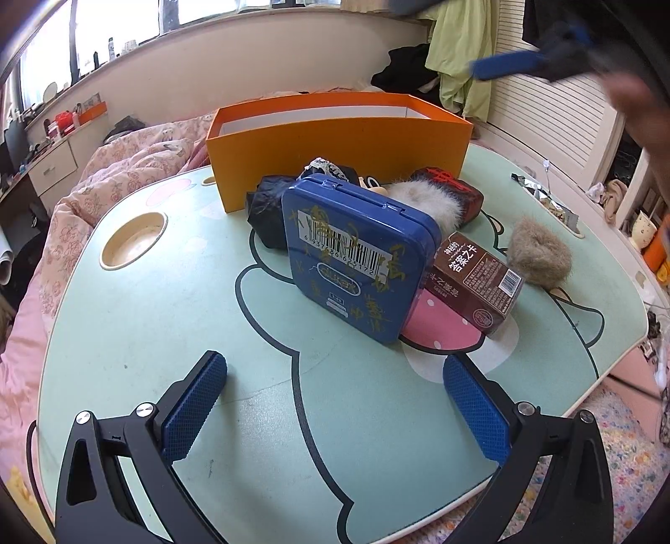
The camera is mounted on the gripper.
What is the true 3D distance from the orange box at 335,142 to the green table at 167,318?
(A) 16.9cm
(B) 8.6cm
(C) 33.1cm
(A) 16.9cm
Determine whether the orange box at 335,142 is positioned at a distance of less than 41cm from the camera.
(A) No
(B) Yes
(B) Yes
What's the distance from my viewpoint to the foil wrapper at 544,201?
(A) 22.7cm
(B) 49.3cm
(A) 22.7cm
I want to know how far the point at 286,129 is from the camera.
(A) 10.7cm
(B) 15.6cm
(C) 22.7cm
(B) 15.6cm
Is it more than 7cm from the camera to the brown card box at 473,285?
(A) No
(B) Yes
(B) Yes
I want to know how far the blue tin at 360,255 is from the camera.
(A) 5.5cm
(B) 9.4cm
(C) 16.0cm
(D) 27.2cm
(B) 9.4cm
